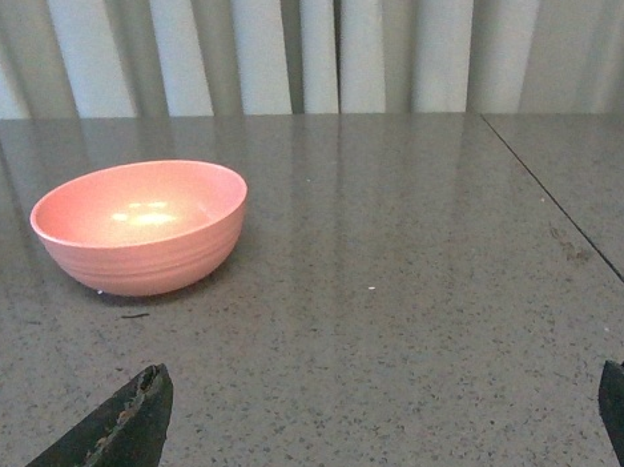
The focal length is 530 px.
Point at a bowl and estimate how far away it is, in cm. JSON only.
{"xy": [144, 229], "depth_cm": 40.2}
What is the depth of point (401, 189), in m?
0.491
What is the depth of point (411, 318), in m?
0.317
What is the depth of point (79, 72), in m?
0.696
